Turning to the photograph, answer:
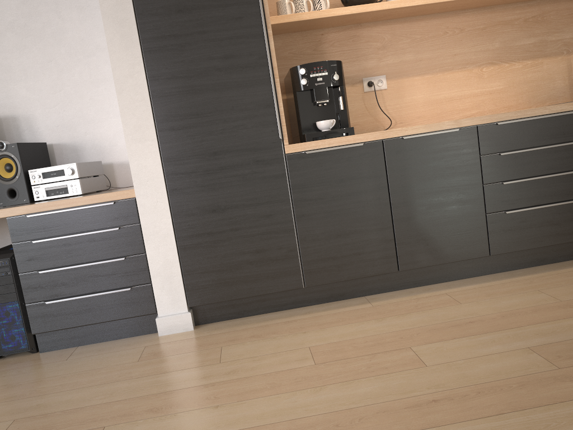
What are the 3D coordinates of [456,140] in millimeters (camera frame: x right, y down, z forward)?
(870, -380, 2542)

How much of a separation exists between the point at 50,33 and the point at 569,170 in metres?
2.98

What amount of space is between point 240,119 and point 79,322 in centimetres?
129

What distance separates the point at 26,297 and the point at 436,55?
2.69 m

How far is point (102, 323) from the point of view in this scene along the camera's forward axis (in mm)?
2527

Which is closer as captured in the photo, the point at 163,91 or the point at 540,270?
the point at 163,91

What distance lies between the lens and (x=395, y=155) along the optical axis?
2522 millimetres

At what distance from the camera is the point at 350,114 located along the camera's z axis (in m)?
3.07

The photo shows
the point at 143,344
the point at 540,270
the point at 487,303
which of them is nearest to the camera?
the point at 487,303

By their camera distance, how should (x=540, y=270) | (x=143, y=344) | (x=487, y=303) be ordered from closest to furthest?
(x=487, y=303)
(x=143, y=344)
(x=540, y=270)

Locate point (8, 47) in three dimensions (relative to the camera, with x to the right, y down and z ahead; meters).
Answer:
(-1.60, -0.96, 2.85)

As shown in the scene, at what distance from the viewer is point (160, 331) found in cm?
250

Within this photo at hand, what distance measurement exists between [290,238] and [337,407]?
1.08 meters

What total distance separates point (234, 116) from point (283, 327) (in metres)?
1.05

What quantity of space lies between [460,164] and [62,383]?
213 centimetres

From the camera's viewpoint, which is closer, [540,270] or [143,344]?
[143,344]

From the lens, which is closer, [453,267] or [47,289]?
[47,289]

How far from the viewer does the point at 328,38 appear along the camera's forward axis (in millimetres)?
3007

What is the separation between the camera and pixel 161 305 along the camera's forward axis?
2497 mm

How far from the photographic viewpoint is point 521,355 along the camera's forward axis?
173 cm

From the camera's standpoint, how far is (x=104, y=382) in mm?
2036

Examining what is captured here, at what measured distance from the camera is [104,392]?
1.94 m

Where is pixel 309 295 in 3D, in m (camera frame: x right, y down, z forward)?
(0.12, 0.42, 2.62)
